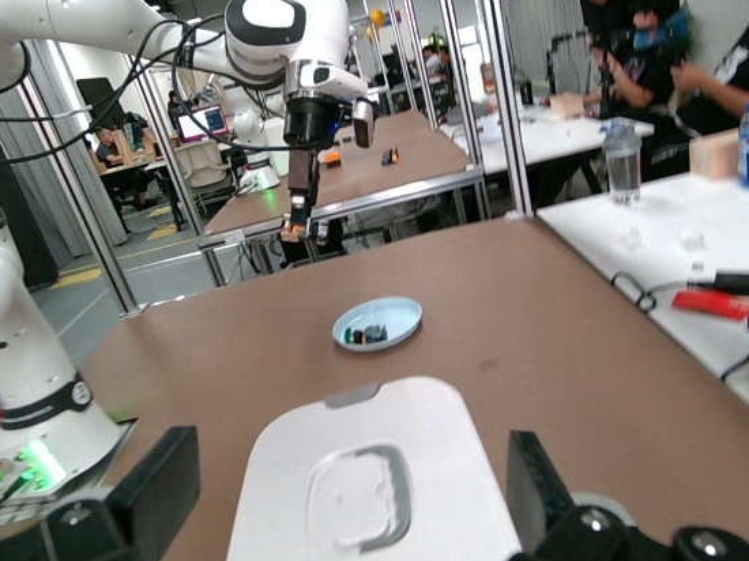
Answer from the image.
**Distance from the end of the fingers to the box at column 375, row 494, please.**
about 13.5 inches

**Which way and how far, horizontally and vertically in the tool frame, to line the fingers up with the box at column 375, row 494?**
0.1 inches left and 7.6 inches down

